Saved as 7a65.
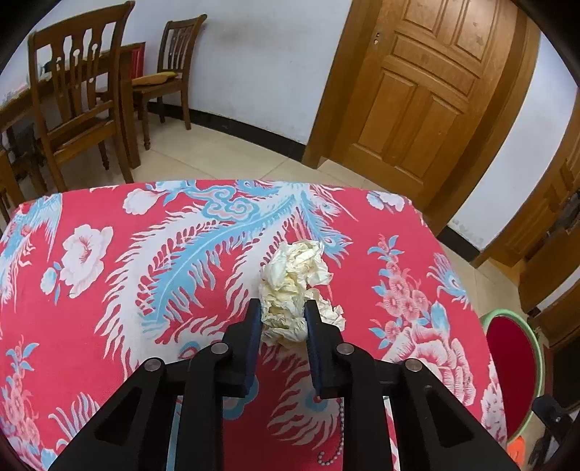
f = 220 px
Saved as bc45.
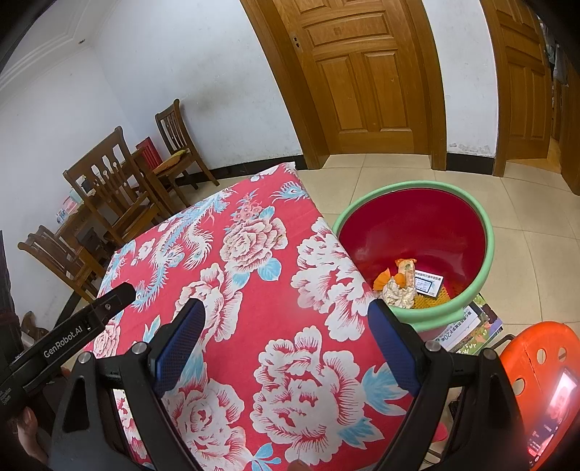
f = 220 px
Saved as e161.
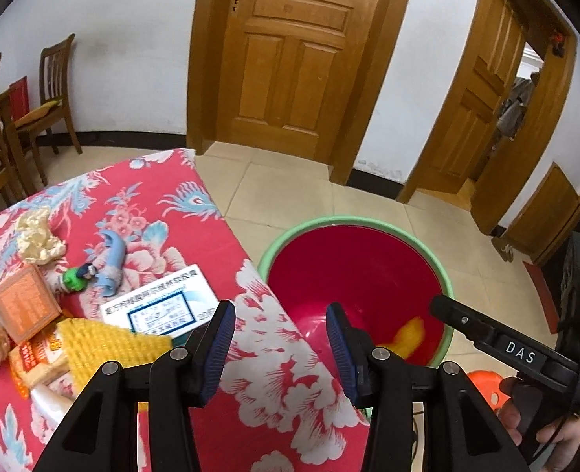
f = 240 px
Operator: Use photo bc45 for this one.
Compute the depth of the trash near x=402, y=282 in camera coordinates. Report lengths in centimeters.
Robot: 42.7 cm
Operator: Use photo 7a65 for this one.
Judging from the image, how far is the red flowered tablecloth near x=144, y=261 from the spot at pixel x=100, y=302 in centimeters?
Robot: 4.8 cm
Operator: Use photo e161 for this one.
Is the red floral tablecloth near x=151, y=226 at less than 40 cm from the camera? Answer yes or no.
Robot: Yes
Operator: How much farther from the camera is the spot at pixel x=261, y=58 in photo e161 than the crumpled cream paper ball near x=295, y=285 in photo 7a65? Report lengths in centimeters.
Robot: 97.6 cm
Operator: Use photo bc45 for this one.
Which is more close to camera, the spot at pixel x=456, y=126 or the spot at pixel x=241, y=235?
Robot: The spot at pixel x=241, y=235
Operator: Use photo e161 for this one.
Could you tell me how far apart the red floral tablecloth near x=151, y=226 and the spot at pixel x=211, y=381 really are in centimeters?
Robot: 20.4 cm
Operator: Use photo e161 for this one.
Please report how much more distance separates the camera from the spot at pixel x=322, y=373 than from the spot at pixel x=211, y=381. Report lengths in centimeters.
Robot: 9.1 cm
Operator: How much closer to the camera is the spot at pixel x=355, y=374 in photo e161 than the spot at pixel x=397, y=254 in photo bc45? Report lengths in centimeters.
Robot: 38.7 cm
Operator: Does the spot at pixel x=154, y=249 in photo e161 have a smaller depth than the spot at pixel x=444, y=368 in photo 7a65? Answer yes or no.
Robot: No
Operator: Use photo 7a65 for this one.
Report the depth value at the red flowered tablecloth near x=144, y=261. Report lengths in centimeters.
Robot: 14.5 cm
